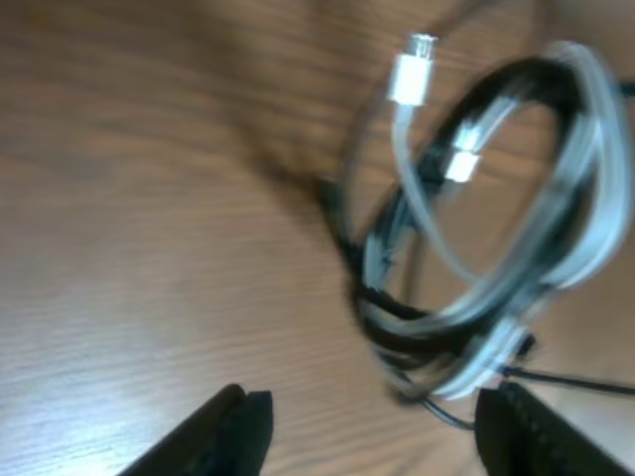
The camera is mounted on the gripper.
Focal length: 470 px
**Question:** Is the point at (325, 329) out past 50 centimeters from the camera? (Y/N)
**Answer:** N.

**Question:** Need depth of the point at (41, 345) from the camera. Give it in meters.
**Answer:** ~0.200 meters.

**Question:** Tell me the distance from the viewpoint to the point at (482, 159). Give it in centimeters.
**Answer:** ~33.1 centimeters.

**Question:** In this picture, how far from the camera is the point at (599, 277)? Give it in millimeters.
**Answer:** ~421 millimeters.

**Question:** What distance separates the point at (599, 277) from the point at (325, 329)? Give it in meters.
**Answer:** ~0.305 meters.

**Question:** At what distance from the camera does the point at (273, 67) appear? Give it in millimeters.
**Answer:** ~246 millimeters.

